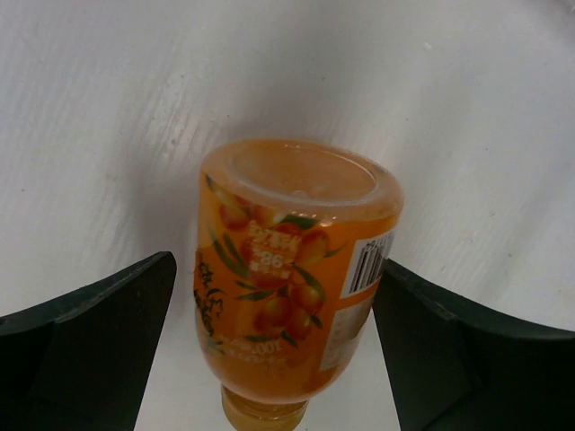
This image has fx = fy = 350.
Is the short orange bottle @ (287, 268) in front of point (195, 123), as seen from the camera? Yes.
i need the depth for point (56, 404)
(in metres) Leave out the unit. 0.073
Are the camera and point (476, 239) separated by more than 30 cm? No.
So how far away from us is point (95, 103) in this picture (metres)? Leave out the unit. 0.131
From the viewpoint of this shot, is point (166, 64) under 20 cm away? Yes.
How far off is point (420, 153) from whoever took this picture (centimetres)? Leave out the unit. 15.6
